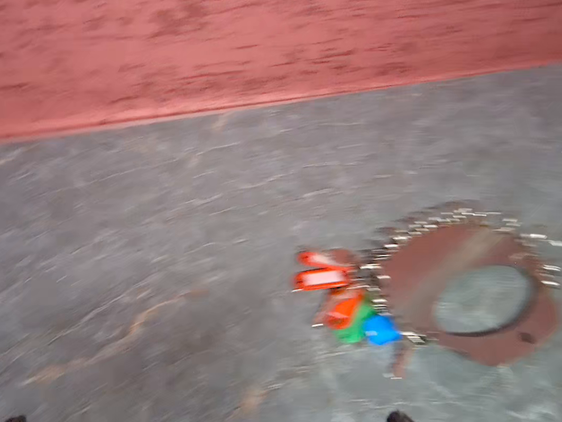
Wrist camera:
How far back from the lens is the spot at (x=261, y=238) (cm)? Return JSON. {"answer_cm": 36.7}
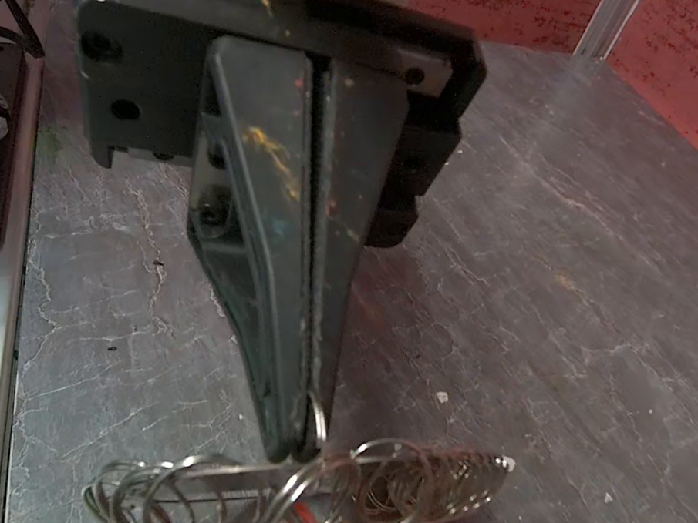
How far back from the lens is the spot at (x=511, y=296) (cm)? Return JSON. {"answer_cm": 36.9}
